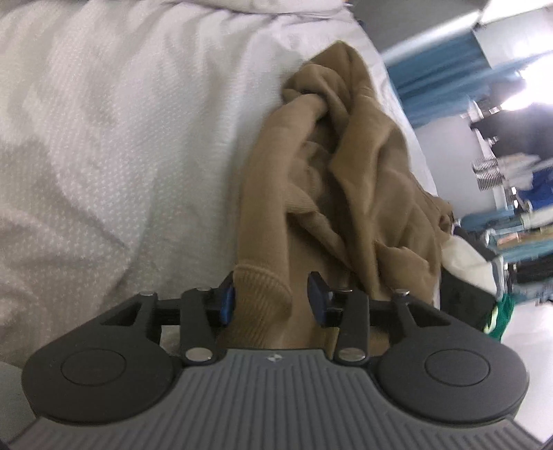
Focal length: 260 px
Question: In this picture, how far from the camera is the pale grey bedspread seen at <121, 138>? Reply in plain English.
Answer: 17.8 centimeters.

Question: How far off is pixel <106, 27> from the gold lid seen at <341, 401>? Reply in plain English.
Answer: I don't see any gold lid in this image.

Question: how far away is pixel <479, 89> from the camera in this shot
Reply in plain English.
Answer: Pixel <479, 89> sits about 152.9 centimeters away.

